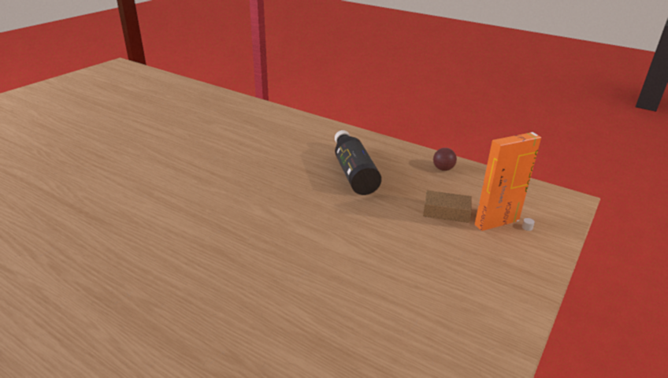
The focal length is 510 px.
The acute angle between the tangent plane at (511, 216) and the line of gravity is 0°.
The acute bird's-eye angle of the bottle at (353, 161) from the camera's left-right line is 77°.
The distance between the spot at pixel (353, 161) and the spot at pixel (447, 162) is 17.8cm.
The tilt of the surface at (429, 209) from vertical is 1°.
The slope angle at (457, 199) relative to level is 0°.
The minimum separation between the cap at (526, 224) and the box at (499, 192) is 1.0cm.
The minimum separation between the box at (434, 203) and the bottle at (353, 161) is 7.6cm.
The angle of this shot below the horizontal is 32°.
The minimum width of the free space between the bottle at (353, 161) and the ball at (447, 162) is 11.9cm.
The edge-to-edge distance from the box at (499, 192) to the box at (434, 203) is 0.9cm.
